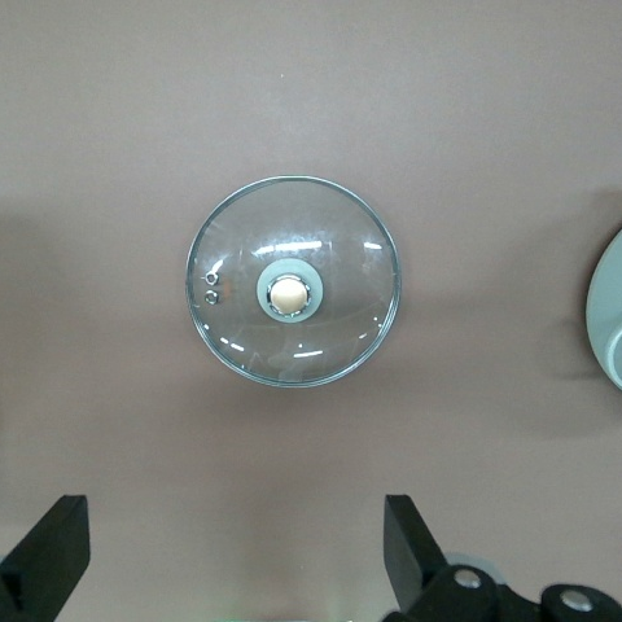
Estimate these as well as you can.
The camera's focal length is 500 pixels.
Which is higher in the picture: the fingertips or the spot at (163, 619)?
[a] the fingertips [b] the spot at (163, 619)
a
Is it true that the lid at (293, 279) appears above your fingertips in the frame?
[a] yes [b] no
a
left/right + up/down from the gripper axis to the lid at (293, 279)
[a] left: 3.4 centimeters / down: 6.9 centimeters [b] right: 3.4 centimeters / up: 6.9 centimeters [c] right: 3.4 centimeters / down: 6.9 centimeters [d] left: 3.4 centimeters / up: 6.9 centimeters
b
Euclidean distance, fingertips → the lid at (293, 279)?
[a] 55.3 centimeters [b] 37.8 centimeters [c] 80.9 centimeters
b
